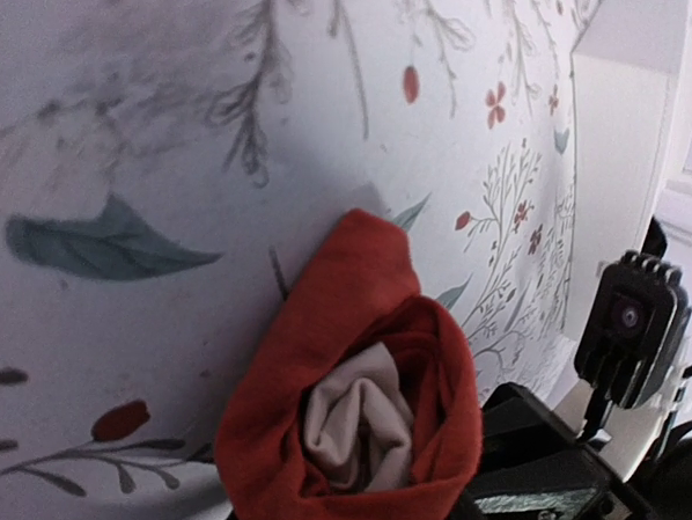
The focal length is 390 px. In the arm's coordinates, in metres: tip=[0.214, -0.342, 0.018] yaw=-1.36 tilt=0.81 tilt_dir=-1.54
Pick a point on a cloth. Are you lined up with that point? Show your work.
Cloth: at (355, 299)
Where the gripper would land if lowered straight down: (319, 434)
Error right in the picture ≈ 0.006 m
Error up in the picture ≈ 0.050 m
Picture right, in the arm's axes = (cos(yaw), sin(yaw)) = (cos(-1.36), sin(-1.36)) = (0.209, -0.978)
Picture up, in the arm's axes = (-sin(yaw), cos(yaw)) = (0.978, 0.209)
Move = error right × picture right + error up × picture up = 0.006 × (0.209, -0.978) + 0.050 × (0.978, 0.209) = (0.050, 0.005) m
Goal = tip + move = (0.214, -0.342) + (0.050, 0.005) = (0.264, -0.337) m
Distance to move = √(0.050² + 0.005²) = 0.050 m
Lined up (within 0.02 m)? 0.050 ≥ 0.02, so no
